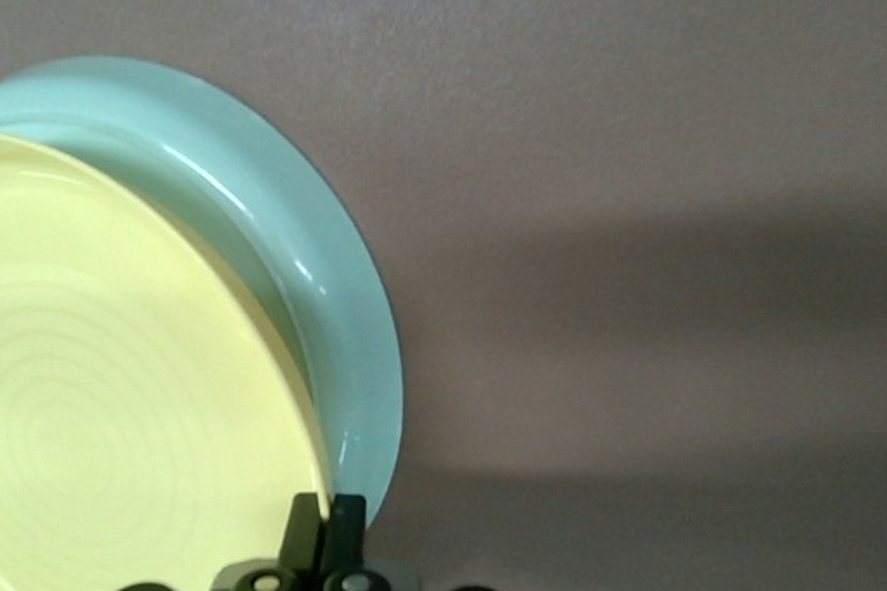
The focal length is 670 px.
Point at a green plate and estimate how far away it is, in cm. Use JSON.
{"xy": [306, 275], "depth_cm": 17.1}
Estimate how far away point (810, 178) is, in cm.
14.0
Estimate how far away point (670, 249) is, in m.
0.152
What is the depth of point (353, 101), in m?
0.166
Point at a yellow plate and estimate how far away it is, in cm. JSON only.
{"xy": [47, 398], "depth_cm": 19.3}
